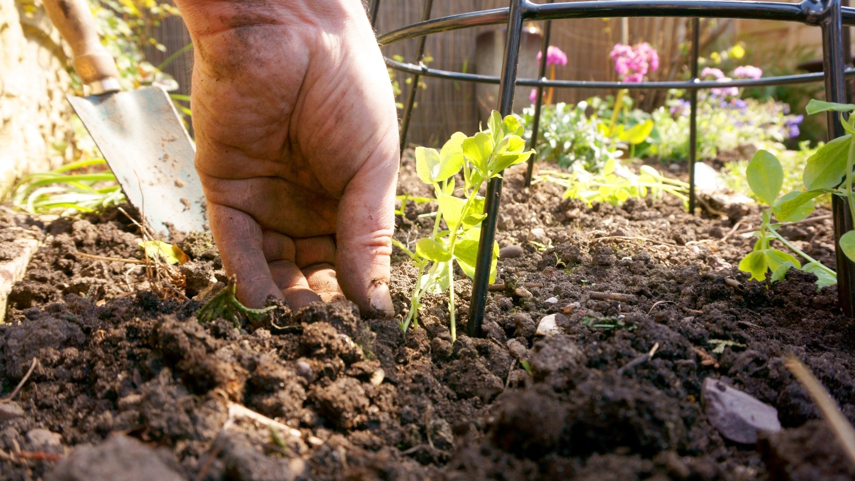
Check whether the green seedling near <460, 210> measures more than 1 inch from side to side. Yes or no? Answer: Yes
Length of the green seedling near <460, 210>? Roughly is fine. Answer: 5 inches
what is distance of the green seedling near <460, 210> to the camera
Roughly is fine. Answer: 15 inches
